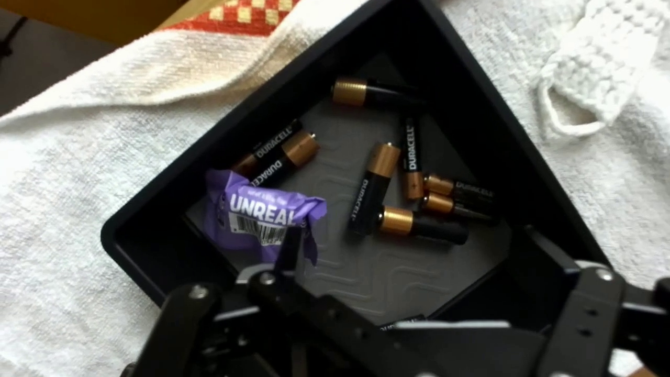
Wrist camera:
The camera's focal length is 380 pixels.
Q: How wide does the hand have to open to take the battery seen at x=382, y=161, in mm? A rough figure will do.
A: 13 millimeters.
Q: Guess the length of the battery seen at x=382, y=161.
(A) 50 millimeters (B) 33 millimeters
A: (A)
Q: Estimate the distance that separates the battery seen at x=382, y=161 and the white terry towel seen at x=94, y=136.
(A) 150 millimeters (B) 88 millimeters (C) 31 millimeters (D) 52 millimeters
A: (A)
